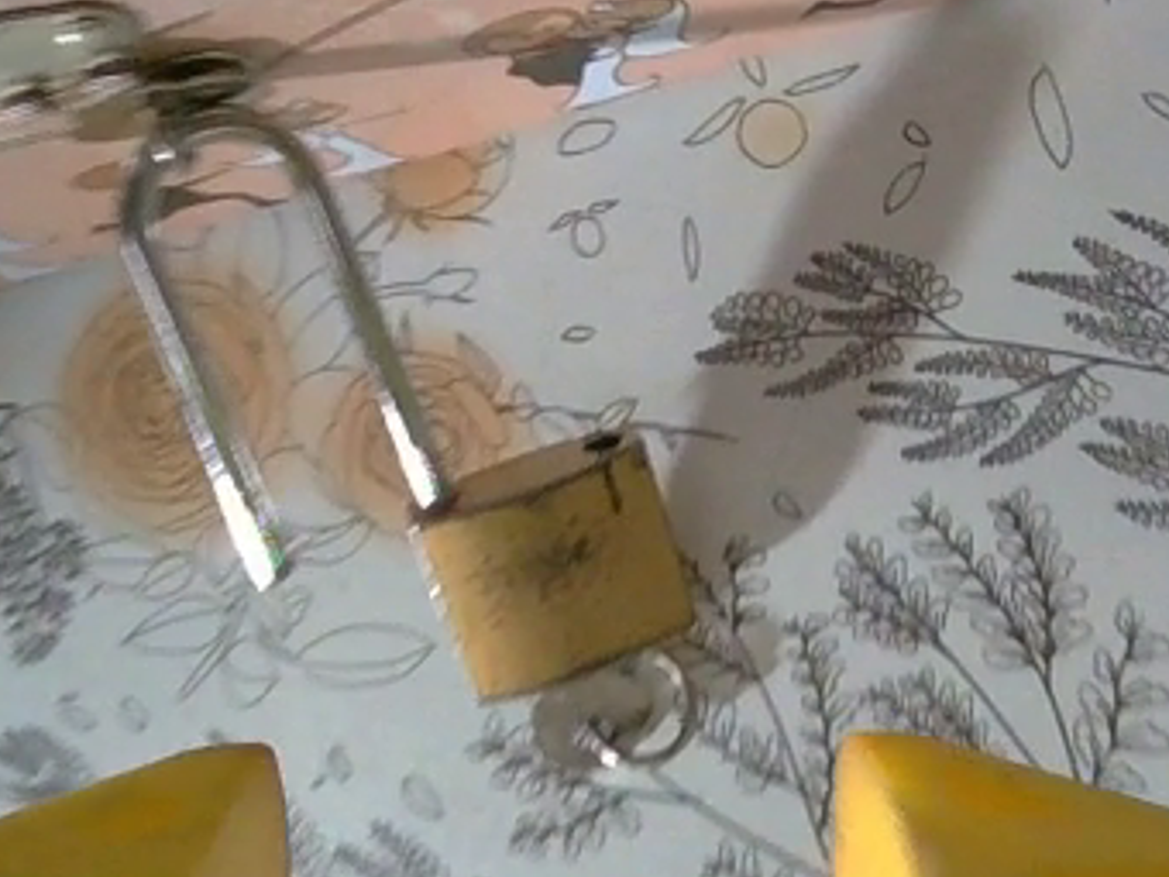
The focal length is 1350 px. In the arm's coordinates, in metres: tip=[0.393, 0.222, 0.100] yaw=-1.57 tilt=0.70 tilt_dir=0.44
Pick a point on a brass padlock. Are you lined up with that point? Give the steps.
Brass padlock: at (551, 555)
Spot straight below the gripper: (773, 683)
Gap right in the picture ~ -0.022 m
Gap up in the picture ~ 0.017 m
Picture right, in the arm's axes = (cos(yaw), sin(yaw)) = (cos(-1.57), sin(-1.57)) = (0.001, -1.000)
Picture up, in the arm's axes = (-sin(yaw), cos(yaw)) = (1.000, 0.001)
Move = gap right * picture right + gap up * picture up = -0.022 * (0.001, -1.000) + 0.017 * (1.000, 0.001) = (0.017, 0.022) m
Target = tip + move = (0.393, 0.222) + (0.017, 0.022) = (0.410, 0.244) m
Distance to move = sqrt(0.017**2 + 0.022**2) = 0.028 m
Lined up (within 0.02 m)? 0.028 >= 0.02, so no
